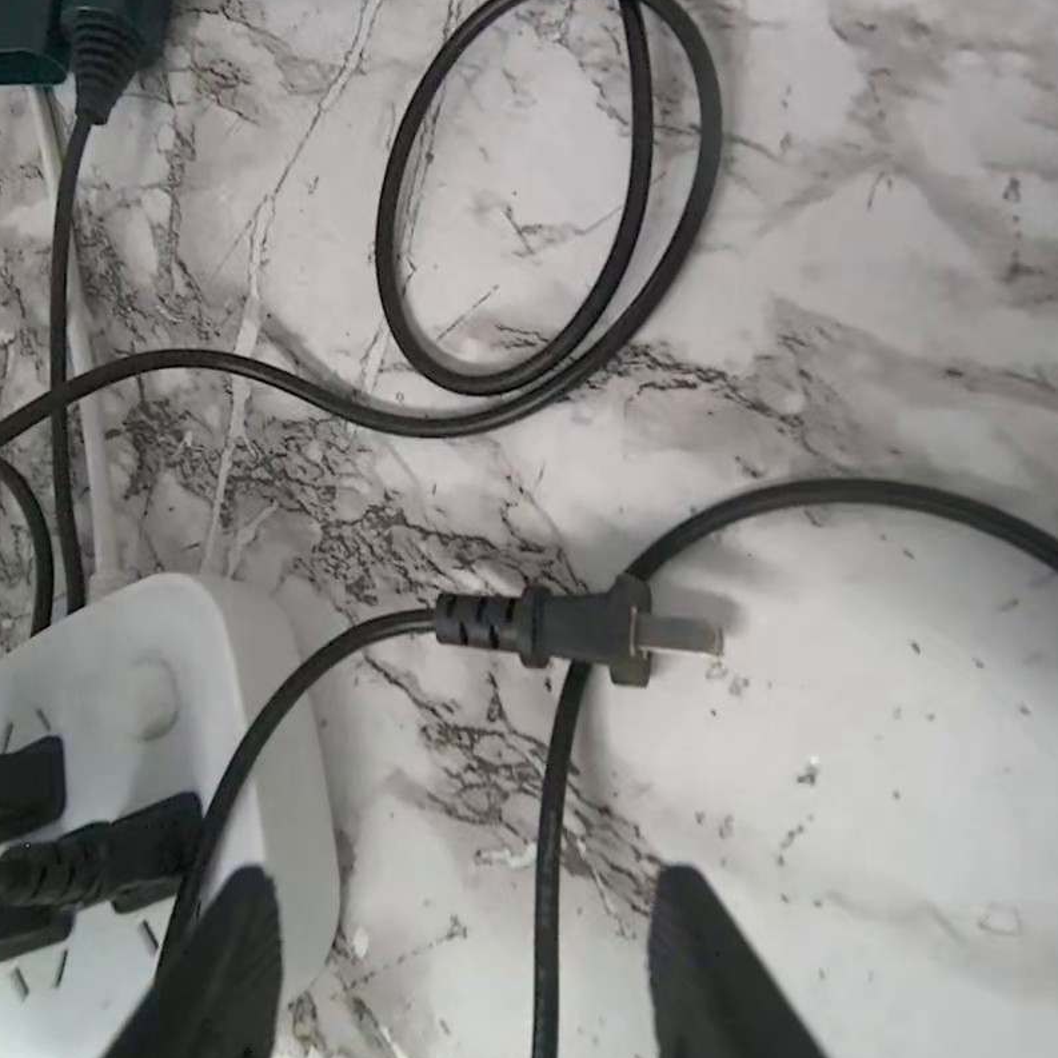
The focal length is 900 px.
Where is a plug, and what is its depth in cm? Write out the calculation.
Position in the image: (602, 630)
Edges: (448, 593), (720, 648)
Span in pixels = √((720 − 448)² + (648 − 593)²) = 278 px
Real span ≈ 5.8 cm
Distance from the camera = focal length × real span ÷ span in pixels = 900 × 5.8 ÷ 278 = 18.8 cm
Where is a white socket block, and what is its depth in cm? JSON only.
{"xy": [148, 681], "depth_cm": 21.4}
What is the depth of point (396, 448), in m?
0.236
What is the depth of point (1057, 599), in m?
0.163
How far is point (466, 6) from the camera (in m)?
0.262
